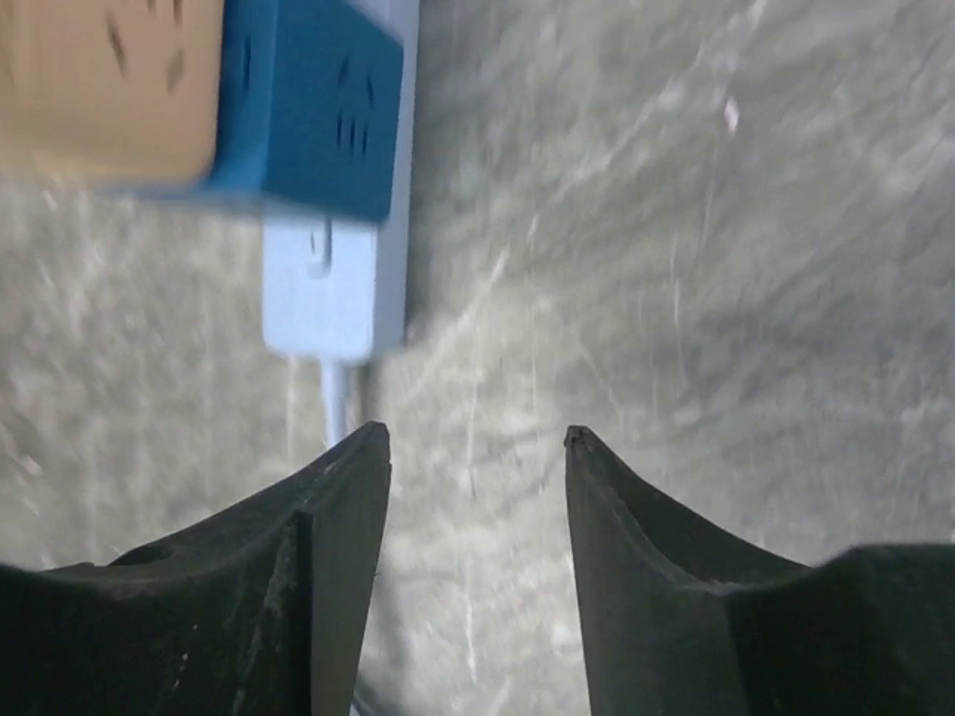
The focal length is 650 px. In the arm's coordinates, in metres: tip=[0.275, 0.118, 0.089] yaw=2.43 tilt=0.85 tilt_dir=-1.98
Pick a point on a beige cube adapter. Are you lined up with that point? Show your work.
Beige cube adapter: pixel (63, 88)
Going straight down, the gripper lands at: (558, 394)
Offset right in the image ~ -0.059 m
Offset up in the image ~ 0.069 m
Image right, in the arm's axes = (cos(yaw), sin(yaw)) = (cos(2.43), sin(2.43)) = (-0.757, 0.653)
Image up, in the arm's axes = (-sin(yaw), cos(yaw)) = (-0.653, -0.757)
Move = offset right * image right + offset up * image up = -0.059 * (-0.757, 0.653) + 0.069 * (-0.653, -0.757) = (0.000, -0.091) m
New position = tip + move = (0.275, 0.118) + (0.000, -0.091) = (0.275, 0.027) m
Length of the move = sqrt(0.000**2 + (-0.091)**2) = 0.091 m
Lined up (within 0.02 m)? 0.091 >= 0.02, so no
